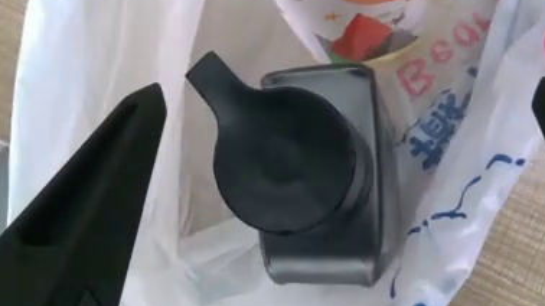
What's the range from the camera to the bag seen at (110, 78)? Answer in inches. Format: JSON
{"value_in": 7.2}
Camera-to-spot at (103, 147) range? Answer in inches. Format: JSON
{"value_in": 3.7}
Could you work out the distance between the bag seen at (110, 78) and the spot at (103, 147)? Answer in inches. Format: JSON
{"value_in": 3.8}
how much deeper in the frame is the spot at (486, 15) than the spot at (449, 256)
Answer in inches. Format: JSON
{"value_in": 2.1}
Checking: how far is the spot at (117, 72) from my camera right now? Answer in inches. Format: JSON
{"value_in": 7.3}
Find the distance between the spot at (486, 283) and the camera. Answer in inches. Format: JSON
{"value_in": 7.4}
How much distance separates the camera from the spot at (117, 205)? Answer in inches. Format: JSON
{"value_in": 3.6}
